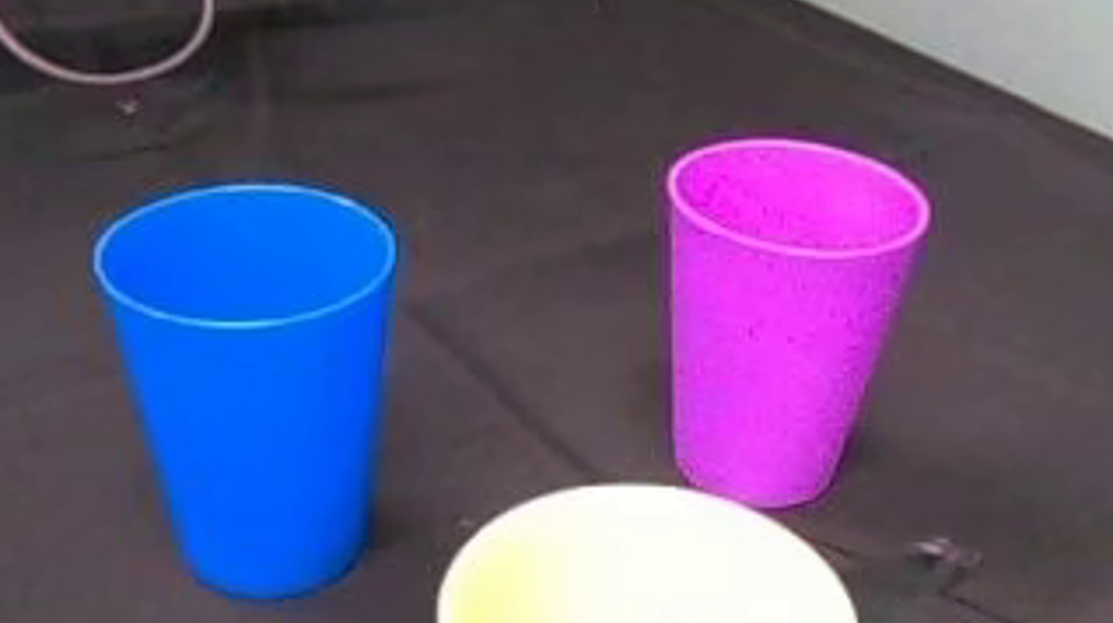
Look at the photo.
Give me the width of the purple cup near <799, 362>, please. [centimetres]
about 5 centimetres

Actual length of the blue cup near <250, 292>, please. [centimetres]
about 10 centimetres

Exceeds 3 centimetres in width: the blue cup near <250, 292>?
yes

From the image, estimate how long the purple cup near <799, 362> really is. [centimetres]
about 10 centimetres

